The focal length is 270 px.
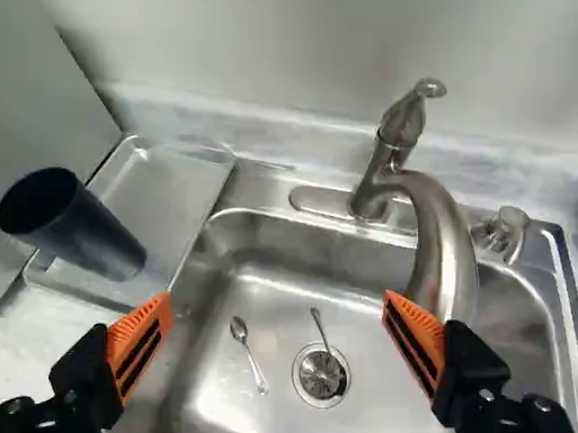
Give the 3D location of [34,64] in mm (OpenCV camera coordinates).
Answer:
(-340, -203, 350)

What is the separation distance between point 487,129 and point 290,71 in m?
0.304

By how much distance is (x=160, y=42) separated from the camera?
1.401 ft

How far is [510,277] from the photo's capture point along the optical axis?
1.359 feet

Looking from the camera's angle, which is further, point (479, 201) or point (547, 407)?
point (479, 201)

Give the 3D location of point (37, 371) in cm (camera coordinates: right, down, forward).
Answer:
(-34.7, 21.5, 33.3)

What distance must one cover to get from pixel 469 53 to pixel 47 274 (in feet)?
2.175

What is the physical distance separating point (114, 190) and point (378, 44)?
491 mm

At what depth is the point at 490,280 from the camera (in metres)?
0.431

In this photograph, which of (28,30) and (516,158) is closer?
(28,30)

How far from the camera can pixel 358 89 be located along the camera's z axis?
41.6 cm

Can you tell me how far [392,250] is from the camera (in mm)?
449

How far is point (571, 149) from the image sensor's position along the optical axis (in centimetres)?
41.2

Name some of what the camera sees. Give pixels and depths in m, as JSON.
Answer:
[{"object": "sink", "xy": [389, 417], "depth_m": 0.467}, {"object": "drain", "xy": [321, 376], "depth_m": 0.507}, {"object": "tray", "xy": [169, 192], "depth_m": 0.493}]

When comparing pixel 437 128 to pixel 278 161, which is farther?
pixel 278 161

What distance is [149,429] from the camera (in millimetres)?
391

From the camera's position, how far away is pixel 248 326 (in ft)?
1.812

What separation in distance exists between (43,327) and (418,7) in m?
0.645
